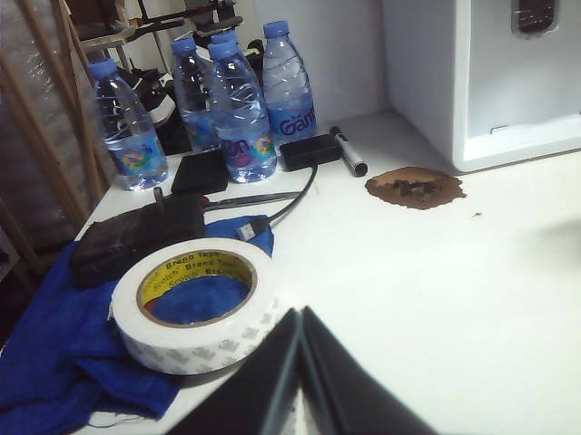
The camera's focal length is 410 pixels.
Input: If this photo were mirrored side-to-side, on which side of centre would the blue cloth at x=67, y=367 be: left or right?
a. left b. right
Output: b
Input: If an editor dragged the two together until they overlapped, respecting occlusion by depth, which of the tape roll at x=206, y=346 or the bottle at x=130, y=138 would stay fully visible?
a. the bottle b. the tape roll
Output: b
